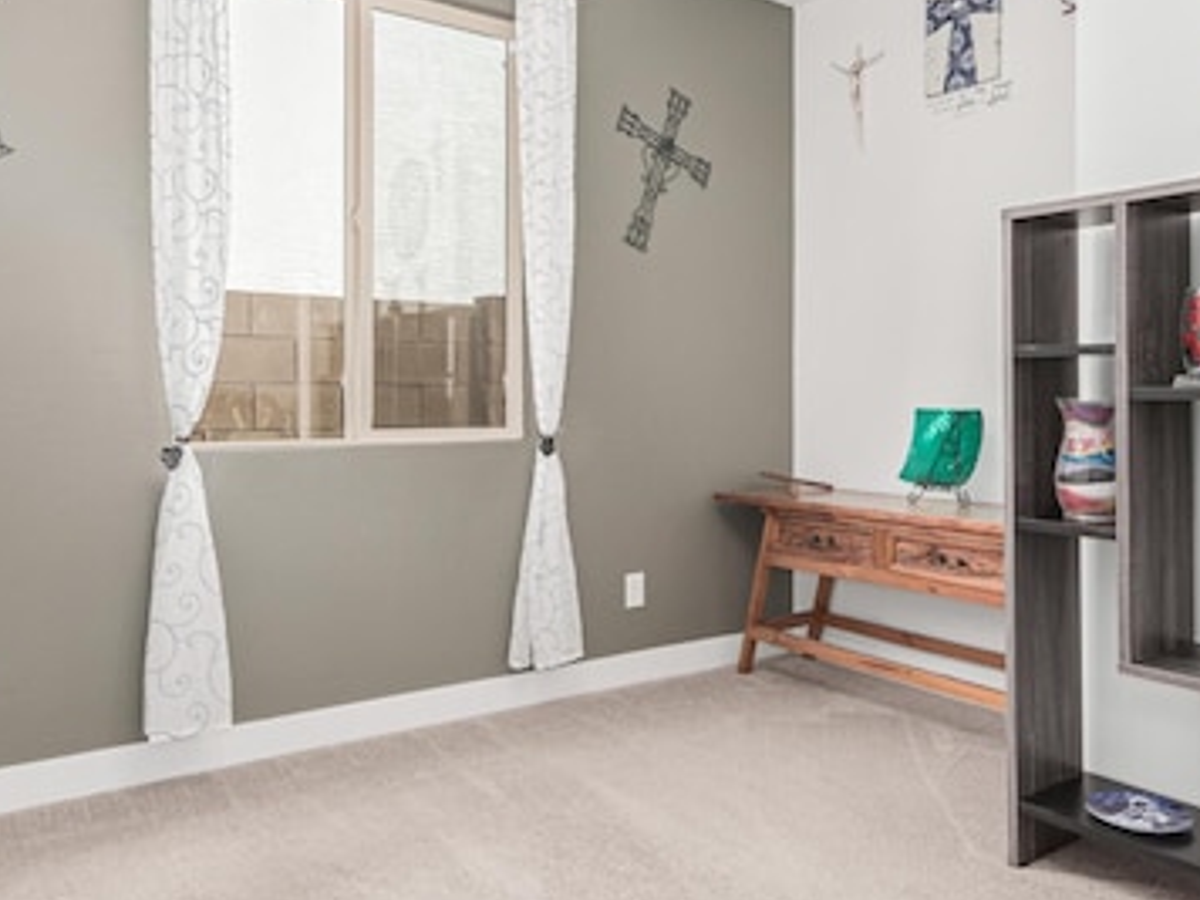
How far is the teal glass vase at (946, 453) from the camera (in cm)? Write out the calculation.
Edge pixels: (943, 406), (943, 496)
Actual size: about 30.4 cm
Size in pixels = 496 - 406 = 90 px
Focal length: about 1070 px
Distance = focal length * actual size / size in pixels = 1070 * 30.4 / 90 = 361.4 cm
